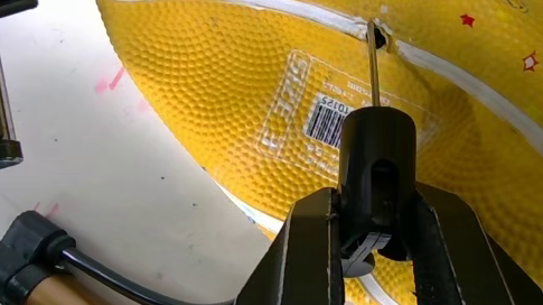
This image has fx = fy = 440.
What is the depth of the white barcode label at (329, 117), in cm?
13.3
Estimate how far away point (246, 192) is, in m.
0.14
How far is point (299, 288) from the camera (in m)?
0.07
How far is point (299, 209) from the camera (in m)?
0.09
